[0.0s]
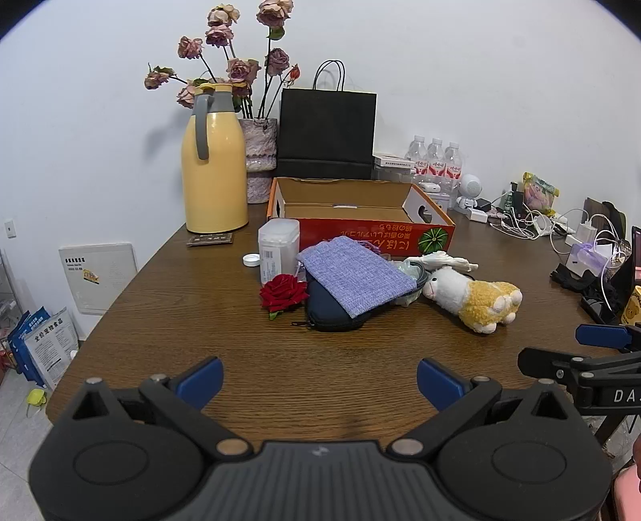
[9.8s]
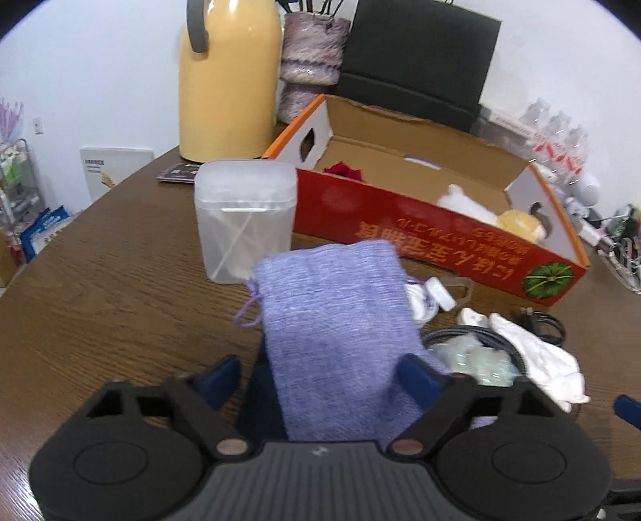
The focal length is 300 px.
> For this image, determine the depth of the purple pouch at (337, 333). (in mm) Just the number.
145
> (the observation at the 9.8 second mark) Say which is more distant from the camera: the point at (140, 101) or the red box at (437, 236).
point at (140, 101)
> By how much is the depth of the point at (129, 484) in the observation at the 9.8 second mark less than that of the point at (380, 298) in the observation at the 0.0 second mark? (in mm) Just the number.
286
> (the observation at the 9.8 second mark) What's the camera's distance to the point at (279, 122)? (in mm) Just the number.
532
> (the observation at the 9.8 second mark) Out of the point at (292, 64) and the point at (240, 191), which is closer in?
point at (240, 191)
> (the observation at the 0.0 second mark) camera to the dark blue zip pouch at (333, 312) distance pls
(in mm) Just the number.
320
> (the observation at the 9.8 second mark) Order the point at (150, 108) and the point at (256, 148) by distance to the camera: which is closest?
point at (256, 148)
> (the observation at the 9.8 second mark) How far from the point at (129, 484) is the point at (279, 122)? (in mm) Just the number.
622
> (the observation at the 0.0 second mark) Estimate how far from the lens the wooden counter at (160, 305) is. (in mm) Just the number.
356
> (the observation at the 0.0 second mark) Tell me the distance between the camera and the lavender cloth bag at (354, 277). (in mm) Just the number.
356
